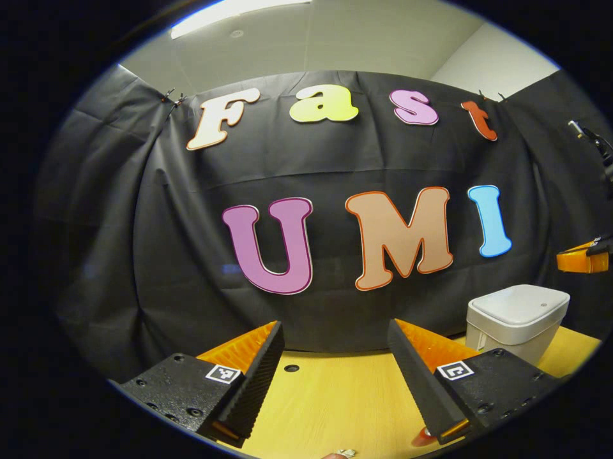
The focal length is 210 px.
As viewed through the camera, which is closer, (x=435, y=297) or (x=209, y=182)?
(x=435, y=297)

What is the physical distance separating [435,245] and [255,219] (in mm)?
527

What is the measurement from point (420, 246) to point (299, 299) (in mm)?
388

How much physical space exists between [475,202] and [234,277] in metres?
0.821

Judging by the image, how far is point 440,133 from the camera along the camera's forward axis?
0.537 metres

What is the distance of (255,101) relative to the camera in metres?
0.641

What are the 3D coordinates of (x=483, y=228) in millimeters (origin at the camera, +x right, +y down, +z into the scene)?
(578, -8, 487)

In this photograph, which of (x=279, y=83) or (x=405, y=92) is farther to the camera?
(x=279, y=83)

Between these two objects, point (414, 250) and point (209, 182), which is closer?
point (414, 250)

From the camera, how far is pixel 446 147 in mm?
528

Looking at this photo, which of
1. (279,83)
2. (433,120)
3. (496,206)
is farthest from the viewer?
(279,83)

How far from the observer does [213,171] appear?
605mm

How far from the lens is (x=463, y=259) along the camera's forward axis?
0.489m

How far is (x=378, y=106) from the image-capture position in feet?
1.898

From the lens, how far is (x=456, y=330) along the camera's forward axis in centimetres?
44.8

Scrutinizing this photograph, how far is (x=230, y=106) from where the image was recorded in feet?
2.148

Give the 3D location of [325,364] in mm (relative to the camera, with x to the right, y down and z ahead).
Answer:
(45, 486, 515)

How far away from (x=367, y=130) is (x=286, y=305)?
0.661 meters

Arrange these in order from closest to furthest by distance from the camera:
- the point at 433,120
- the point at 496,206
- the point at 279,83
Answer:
the point at 496,206 → the point at 433,120 → the point at 279,83

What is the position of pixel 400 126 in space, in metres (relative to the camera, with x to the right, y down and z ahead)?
(0.304, -0.403, 0.556)

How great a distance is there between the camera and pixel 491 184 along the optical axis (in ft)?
1.611

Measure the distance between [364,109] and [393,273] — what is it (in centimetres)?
61.9

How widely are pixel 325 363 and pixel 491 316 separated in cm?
51.5
